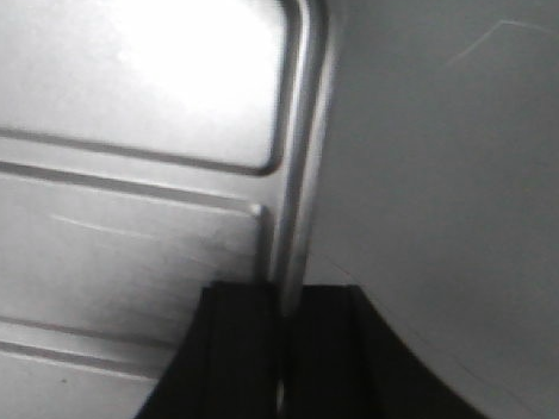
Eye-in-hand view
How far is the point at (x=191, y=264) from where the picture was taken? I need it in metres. 0.118
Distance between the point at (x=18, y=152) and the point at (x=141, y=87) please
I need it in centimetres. 2.8
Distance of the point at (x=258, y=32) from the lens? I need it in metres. 0.101
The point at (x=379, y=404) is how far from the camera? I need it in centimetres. 7.7
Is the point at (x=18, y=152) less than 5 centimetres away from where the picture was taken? No.
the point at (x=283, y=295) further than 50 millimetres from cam Yes.
